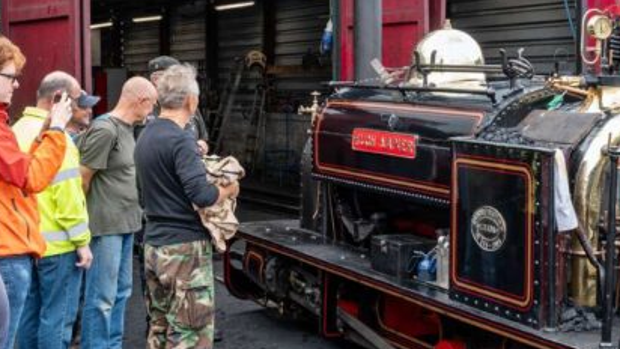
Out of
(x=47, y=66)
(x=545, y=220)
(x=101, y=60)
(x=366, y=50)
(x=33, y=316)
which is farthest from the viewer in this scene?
(x=101, y=60)

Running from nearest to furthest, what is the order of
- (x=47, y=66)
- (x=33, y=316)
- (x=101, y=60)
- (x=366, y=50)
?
(x=33, y=316)
(x=366, y=50)
(x=47, y=66)
(x=101, y=60)

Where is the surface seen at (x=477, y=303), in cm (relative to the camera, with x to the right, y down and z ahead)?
(79, 61, 505)

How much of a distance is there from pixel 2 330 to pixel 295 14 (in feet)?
53.6

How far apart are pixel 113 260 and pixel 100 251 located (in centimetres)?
9

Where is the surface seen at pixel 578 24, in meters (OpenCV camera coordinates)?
(3.13, -1.75, 12.50)

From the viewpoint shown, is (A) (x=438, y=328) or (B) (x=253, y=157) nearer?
(A) (x=438, y=328)

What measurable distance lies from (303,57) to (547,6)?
6.09m

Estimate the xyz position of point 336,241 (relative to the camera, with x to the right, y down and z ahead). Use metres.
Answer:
(0.18, 0.45, 7.21)

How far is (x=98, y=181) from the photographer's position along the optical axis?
6.14 m

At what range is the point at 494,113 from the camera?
5591 mm

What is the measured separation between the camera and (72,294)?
575 centimetres

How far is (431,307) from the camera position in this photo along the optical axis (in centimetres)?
538

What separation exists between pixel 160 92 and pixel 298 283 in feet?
8.24

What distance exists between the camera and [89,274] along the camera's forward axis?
6175 mm

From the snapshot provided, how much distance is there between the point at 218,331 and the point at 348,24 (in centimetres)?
442

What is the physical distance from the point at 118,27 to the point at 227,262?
19.9 meters

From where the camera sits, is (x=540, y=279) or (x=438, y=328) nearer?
(x=540, y=279)

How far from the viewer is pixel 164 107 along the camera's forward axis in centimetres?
511

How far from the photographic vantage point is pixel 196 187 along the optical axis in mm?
4936

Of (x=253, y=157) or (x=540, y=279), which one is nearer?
(x=540, y=279)

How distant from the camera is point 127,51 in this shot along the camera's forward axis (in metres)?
27.5

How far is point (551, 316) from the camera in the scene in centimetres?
460
